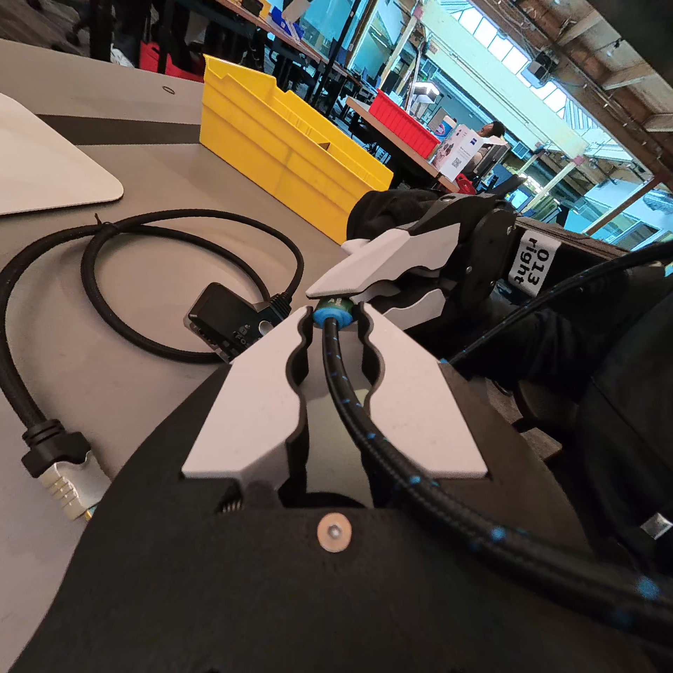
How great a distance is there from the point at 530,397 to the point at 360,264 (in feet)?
1.09

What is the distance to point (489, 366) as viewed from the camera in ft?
1.35

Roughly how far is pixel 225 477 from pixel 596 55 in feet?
26.31

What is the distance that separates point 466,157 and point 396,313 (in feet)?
5.84

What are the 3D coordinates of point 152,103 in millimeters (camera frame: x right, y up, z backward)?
(-280, 354, -429)

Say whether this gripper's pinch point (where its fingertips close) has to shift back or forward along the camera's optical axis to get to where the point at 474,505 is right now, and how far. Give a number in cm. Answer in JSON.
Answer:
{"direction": "back", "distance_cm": 9.5}

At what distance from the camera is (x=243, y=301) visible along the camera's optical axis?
0.687 feet

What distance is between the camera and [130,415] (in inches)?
6.60

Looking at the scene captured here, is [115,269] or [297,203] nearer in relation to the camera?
[115,269]

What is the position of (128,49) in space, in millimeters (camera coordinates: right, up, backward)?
(-1430, 1970, -1941)

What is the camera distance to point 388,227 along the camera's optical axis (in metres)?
0.22

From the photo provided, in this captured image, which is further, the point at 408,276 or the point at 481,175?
the point at 481,175

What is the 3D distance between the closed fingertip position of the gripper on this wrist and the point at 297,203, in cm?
35.3

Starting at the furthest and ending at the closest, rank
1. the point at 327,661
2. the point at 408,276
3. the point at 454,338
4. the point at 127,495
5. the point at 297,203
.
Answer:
the point at 297,203 > the point at 454,338 > the point at 408,276 > the point at 127,495 > the point at 327,661

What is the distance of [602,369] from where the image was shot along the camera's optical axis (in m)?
0.29

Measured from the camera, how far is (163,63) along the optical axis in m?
1.14

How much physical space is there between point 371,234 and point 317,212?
0.774 ft

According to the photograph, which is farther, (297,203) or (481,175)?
(481,175)

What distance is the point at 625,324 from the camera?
11.76 inches

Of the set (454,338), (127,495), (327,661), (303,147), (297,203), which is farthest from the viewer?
(297,203)

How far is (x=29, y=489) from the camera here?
0.424 ft

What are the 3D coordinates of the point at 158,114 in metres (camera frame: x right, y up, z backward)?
(-0.264, 0.329, -0.418)

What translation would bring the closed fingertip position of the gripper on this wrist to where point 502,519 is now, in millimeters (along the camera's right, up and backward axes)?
(32, -51, 97)

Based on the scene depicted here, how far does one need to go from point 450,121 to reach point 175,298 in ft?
6.48

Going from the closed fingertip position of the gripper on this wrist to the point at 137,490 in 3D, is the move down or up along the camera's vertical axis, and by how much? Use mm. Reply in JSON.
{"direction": "down", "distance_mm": 48}

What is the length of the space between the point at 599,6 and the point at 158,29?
395.8 centimetres

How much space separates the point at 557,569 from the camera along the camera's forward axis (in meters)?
0.04
